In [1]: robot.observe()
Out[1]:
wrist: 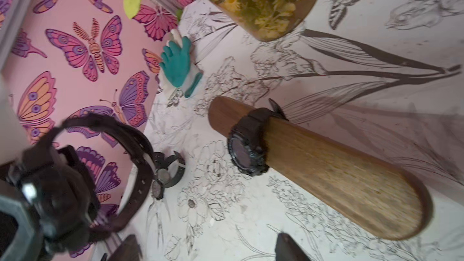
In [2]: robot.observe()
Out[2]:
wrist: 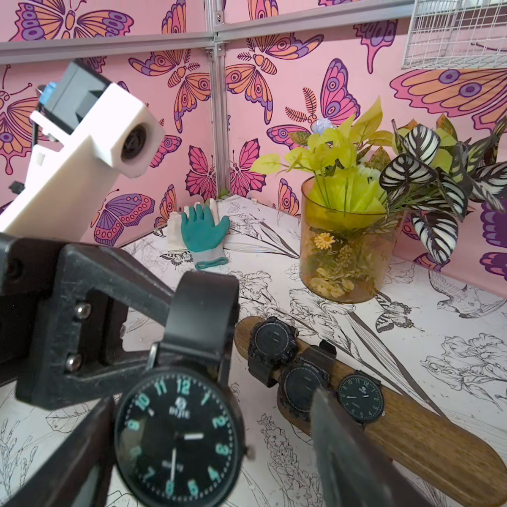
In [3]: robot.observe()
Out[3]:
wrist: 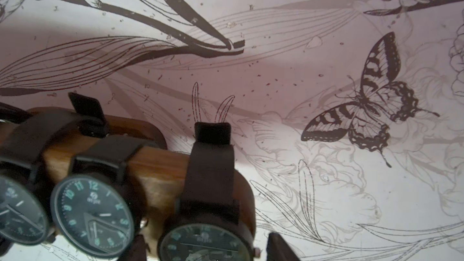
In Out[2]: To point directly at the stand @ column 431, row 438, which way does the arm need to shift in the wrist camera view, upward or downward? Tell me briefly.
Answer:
It's down.
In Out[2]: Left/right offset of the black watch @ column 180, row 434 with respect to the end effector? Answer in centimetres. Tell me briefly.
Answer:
For the black watch @ column 180, row 434: 0.9 cm to the left.
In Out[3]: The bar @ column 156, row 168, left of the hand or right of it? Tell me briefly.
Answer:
Left for the bar @ column 156, row 168.
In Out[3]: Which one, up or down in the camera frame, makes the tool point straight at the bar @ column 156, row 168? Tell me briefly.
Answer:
Up, in its own frame.
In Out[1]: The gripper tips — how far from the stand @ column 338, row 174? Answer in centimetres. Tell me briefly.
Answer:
About 14.2 cm from the stand @ column 338, row 174.
